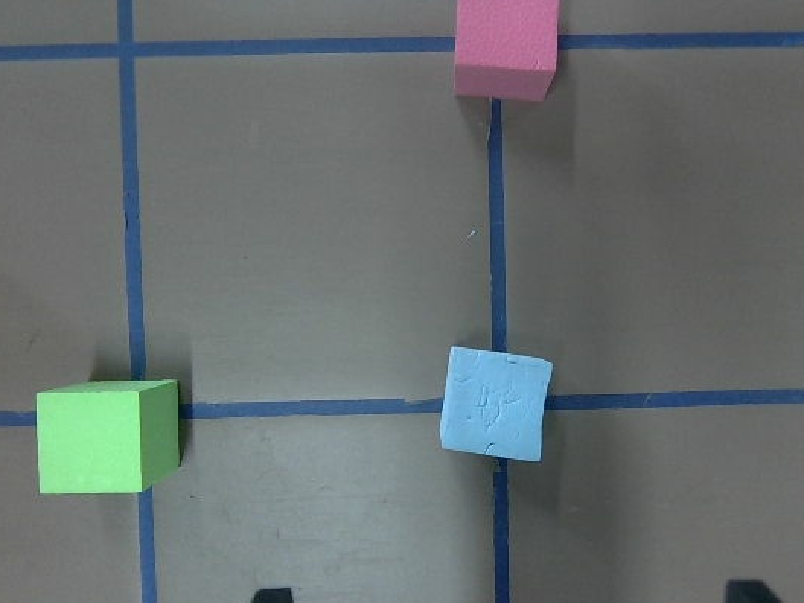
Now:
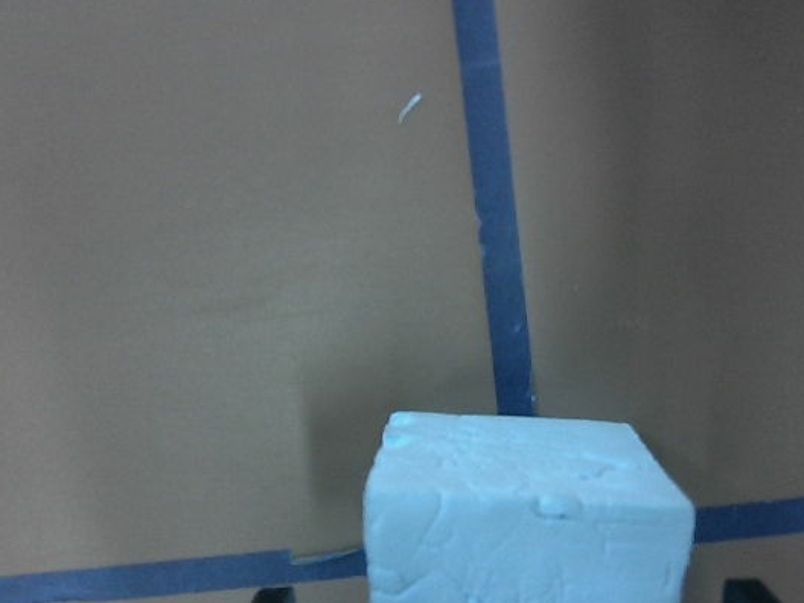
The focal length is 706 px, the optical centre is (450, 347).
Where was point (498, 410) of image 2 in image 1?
[492, 349]
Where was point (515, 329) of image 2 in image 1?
[501, 318]
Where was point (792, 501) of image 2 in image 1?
[601, 395]
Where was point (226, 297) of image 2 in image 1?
[393, 296]
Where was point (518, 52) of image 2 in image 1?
[510, 219]
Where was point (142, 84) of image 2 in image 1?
[373, 216]
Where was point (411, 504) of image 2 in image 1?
[468, 355]
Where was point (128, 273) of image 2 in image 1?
[357, 283]
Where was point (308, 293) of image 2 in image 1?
[424, 297]
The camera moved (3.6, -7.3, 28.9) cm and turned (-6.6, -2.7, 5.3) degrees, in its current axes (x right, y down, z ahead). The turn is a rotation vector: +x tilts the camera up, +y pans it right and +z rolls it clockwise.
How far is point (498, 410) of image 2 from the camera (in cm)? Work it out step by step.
In image 1: (492, 349)
Lens distortion: small
Without the rotation = (492, 349) rotated by (6.6, 2.7, -5.3) degrees = (522, 262)
Disparity in y = 262 - 410 = -148 px
Pixels from centre = 262 - 347 = -85 px
Depth = (focal length * move down - pixels from centre * move ahead) / disparity = (706 * (-7.3) - (-85) * 28.9) / (-148) = (-5153.8 - (-2456.5)) / (-148) = -2697.3 / (-148) = 18.2 cm
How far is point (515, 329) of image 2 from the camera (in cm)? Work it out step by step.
In image 1: (501, 318)
Lens distortion: small
Without the rotation = (501, 318) rotated by (6.6, 2.7, -5.3) degrees = (529, 229)
Disparity in y = 229 - 329 = -100 px
Pixels from centre = 229 - 347 = -118 px
Depth = (focal length * move down - pixels from centre * move ahead) / disparity = (706 * (-7.3) - (-118) * 28.9) / (-100) = (-5153.8 - (-3410.2)) / (-100) = -1743.6 / (-100) = 17.4 cm
